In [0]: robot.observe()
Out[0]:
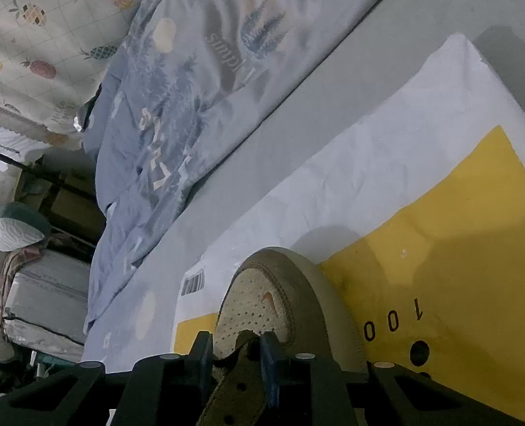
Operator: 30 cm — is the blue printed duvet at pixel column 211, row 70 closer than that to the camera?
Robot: No
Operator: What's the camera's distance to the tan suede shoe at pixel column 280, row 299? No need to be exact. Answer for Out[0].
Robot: 19 cm
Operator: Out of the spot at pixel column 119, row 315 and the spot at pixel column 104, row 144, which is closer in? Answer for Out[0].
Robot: The spot at pixel column 119, row 315
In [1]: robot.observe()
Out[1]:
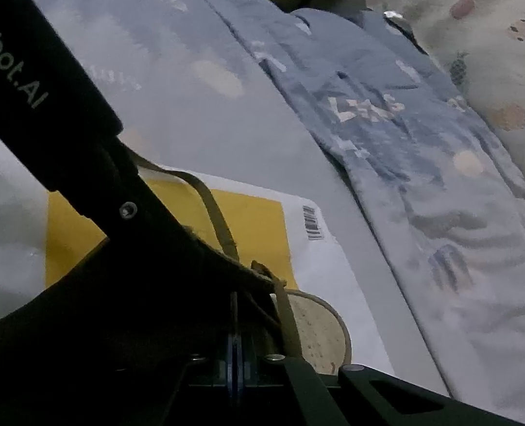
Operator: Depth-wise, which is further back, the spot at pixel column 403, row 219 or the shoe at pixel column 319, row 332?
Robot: The spot at pixel column 403, row 219
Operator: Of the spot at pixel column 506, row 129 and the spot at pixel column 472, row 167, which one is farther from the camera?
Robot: The spot at pixel column 506, row 129
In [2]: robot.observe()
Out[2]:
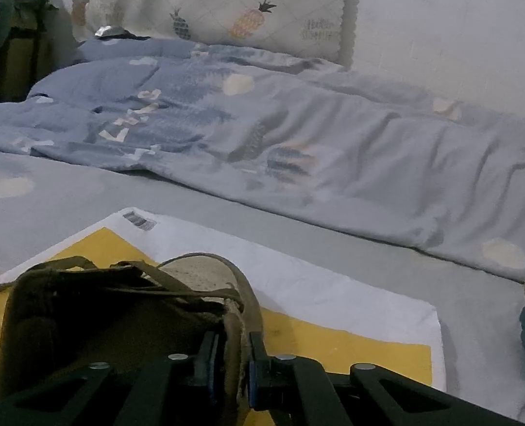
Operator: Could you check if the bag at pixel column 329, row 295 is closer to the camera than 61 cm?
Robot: Yes
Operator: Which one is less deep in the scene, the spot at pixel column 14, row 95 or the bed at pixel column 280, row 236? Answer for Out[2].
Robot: The bed at pixel column 280, row 236
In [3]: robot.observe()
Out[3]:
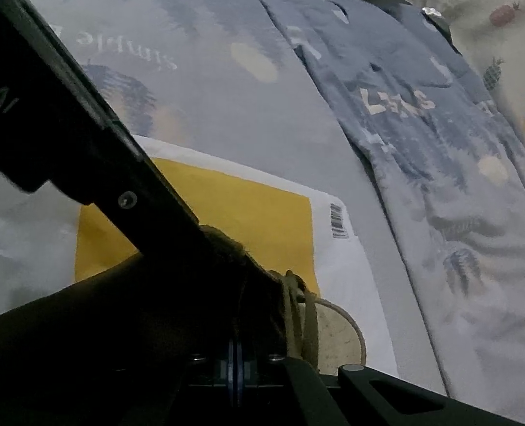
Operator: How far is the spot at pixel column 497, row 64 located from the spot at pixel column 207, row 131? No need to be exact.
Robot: 119 cm
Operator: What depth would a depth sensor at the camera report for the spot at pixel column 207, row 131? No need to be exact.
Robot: 31 cm
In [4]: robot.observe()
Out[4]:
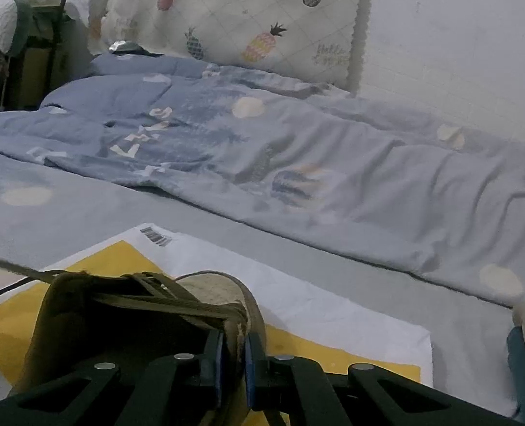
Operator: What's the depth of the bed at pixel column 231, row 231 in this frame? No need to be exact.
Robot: 51 cm
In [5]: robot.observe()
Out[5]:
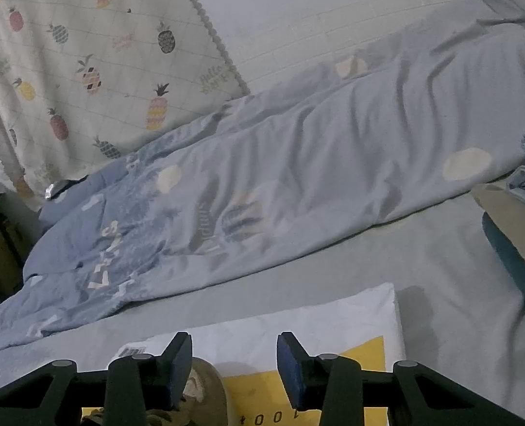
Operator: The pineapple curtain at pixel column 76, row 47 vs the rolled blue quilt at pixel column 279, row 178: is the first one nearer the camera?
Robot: No
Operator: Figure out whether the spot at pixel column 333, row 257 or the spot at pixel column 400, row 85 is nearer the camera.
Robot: The spot at pixel column 333, row 257
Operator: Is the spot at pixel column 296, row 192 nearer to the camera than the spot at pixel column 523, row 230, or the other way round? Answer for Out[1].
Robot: The spot at pixel column 296, row 192
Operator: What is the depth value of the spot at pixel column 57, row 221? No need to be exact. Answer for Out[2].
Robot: 37 cm
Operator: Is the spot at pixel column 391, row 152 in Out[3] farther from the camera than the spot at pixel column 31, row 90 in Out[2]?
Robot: No
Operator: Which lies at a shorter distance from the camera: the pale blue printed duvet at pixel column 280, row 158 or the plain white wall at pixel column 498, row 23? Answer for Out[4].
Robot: The pale blue printed duvet
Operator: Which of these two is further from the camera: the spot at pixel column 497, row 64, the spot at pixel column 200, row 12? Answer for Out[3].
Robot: The spot at pixel column 497, row 64
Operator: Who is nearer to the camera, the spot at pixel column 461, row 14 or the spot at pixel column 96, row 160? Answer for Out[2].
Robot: The spot at pixel column 96, row 160
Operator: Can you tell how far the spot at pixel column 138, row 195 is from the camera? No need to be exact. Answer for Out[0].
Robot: 80 cm
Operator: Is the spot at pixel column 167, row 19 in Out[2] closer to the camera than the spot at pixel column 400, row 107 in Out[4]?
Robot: No
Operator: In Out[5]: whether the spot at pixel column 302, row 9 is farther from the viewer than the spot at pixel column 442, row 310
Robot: Yes
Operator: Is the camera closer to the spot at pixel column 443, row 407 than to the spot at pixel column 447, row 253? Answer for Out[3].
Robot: Yes
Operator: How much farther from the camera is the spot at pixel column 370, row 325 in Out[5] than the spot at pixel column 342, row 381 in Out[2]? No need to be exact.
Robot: 21 cm
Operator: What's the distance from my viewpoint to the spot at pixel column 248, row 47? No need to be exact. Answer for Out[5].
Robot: 117 cm
